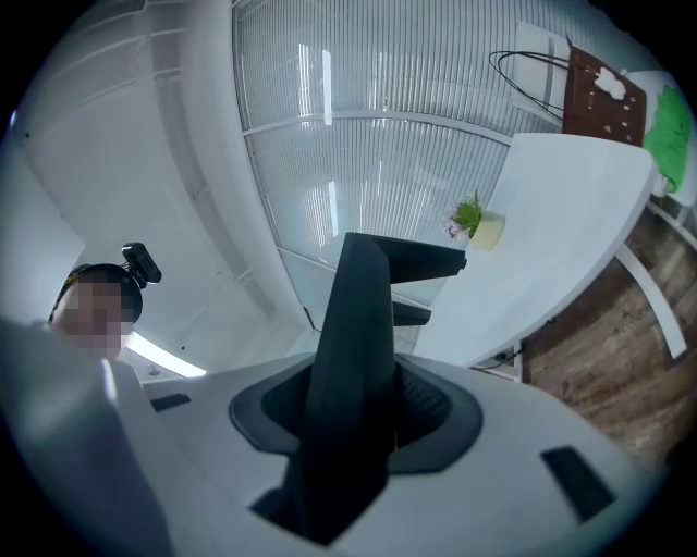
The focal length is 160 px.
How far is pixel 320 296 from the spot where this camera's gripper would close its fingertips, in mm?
1813

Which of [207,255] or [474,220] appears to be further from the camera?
[207,255]

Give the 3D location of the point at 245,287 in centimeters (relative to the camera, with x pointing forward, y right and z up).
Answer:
(248.8, -175.4, -21.7)

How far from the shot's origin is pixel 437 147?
536mm

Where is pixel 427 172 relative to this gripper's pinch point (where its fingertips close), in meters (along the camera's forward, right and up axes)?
(0.522, 0.353, 0.513)

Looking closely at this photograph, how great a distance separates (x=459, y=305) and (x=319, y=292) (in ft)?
4.801

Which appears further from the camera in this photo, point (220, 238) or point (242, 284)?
point (242, 284)

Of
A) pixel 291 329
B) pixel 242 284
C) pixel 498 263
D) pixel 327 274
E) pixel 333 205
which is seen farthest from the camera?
pixel 291 329

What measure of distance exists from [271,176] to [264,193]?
0.686 ft

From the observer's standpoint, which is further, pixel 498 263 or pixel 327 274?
pixel 327 274

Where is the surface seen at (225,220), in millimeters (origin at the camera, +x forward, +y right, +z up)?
(1808, -1634, 719)

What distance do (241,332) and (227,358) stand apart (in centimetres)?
57.0

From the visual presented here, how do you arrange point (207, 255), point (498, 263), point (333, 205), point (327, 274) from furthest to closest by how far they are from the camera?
point (207, 255) → point (327, 274) → point (333, 205) → point (498, 263)

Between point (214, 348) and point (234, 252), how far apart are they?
1660mm

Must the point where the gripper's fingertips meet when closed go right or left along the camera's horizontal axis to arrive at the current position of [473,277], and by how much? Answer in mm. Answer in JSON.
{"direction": "right", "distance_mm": 471}

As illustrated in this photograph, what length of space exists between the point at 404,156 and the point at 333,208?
53.2cm

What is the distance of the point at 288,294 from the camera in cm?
230.1

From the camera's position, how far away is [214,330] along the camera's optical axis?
6.953 ft

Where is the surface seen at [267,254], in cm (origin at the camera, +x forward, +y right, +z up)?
(180.0, -96.9, 24.4)

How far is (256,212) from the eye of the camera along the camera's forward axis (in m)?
1.366

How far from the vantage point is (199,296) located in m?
1.825

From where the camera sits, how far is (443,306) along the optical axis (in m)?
0.816

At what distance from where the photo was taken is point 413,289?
1139 millimetres

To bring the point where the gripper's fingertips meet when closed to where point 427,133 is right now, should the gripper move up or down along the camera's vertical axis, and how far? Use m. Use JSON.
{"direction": "up", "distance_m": 0.636}

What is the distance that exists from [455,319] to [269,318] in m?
3.400

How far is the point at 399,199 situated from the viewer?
2.558 ft

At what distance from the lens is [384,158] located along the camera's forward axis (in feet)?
2.208
